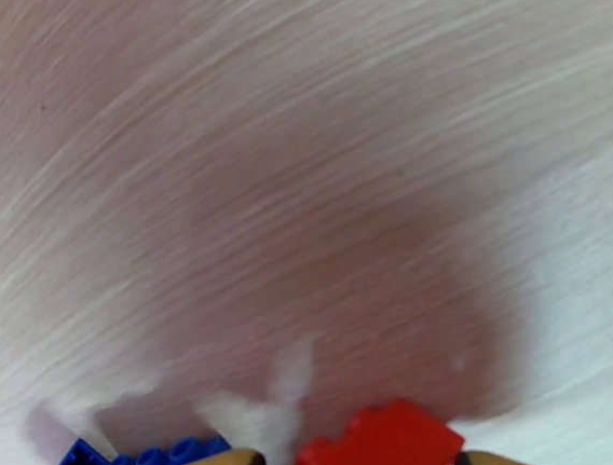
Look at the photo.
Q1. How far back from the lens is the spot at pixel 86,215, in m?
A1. 0.098 metres

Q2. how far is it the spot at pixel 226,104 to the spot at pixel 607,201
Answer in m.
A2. 0.077 metres

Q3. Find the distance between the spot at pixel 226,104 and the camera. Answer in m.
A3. 0.083 metres

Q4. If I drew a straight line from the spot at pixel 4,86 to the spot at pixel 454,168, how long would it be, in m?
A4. 0.111 metres

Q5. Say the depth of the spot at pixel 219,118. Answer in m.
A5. 0.085 metres

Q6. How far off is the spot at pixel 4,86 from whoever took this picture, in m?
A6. 0.092 metres

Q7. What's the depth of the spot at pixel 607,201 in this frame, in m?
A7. 0.074 metres

